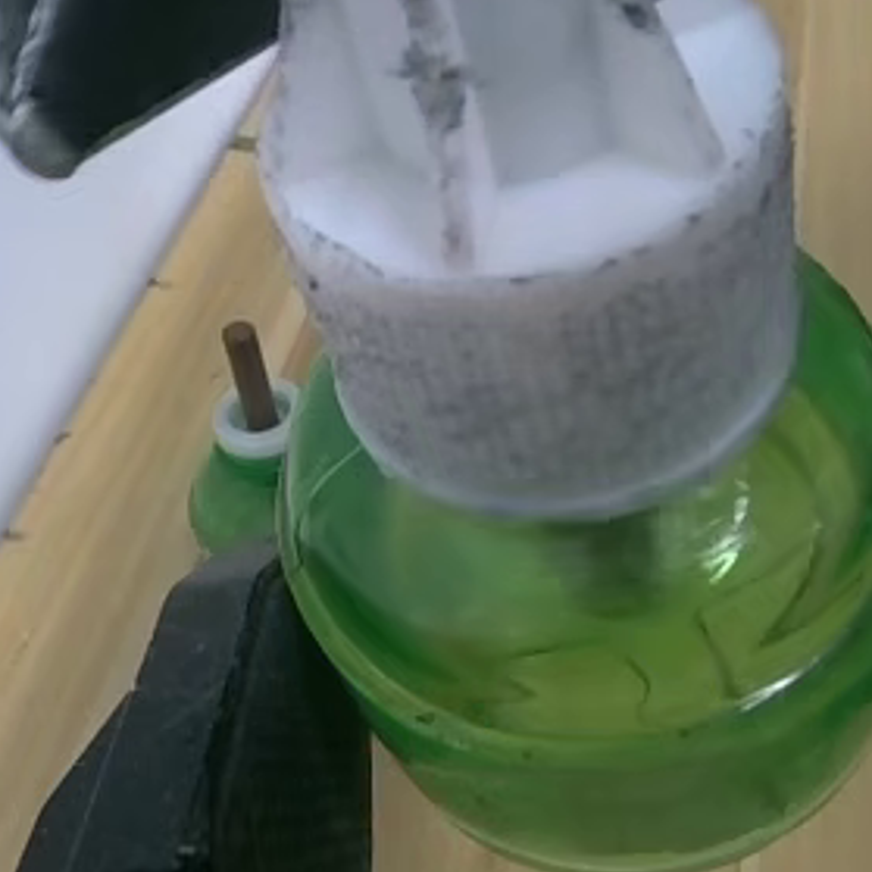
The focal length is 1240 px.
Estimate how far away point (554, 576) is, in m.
0.071
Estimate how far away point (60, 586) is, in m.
0.315
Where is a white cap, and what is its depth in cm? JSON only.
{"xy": [526, 160], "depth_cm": 5.7}
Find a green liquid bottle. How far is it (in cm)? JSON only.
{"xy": [714, 739], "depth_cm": 7.3}
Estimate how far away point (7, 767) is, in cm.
28.0
